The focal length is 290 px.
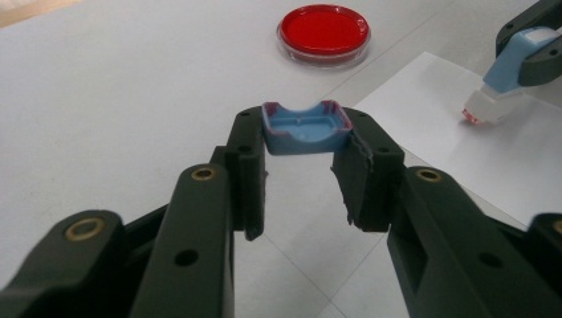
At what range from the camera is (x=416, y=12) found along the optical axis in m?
0.287

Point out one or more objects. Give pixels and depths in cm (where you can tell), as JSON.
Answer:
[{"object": "small blue cap", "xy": [301, 138]}, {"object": "stamp", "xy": [505, 80], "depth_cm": 15.8}]

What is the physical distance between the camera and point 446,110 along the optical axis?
0.204 metres

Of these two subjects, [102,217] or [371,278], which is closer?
[102,217]

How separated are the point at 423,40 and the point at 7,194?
1.079 ft

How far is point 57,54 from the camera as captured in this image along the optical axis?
0.255m

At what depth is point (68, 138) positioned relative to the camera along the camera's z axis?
0.194m

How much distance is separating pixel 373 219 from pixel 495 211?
11.2cm

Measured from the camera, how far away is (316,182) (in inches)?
6.72

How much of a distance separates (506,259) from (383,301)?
0.302ft

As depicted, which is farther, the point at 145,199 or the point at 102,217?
the point at 145,199

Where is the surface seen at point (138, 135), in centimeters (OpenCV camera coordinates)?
(-9.7, -1.6, 19.5)

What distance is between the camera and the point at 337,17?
0.258 meters

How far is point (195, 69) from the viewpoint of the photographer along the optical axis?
238mm

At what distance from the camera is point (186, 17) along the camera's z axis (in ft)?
0.951

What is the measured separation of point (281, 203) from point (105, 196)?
0.103m

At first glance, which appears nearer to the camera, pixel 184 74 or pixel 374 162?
pixel 374 162

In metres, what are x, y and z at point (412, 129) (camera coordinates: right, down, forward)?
(0.089, -0.020, 0.194)
